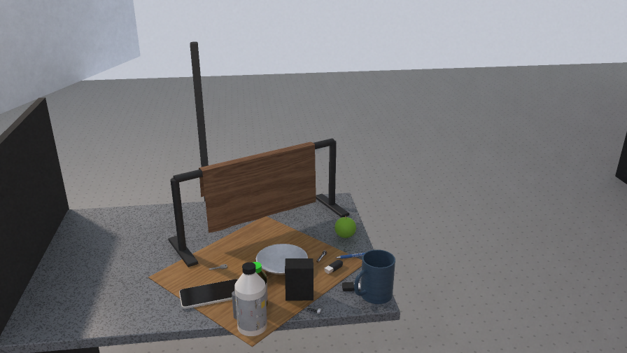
estimated depth of the bowl near [278, 256]:
5.2 ft
depth to the point at [98, 274]:
4.9 ft
the point at [544, 265] or the box near [299, 279] in front:
The box near [299, 279]
point-to-point distance the mug near [376, 277]–the plug near [334, 266]:
0.6 ft
3D dist the box near [299, 279] to the bowl near [278, 256]:
0.7 ft
dist the point at [204, 288] to the point at [245, 195]:
1.0 ft
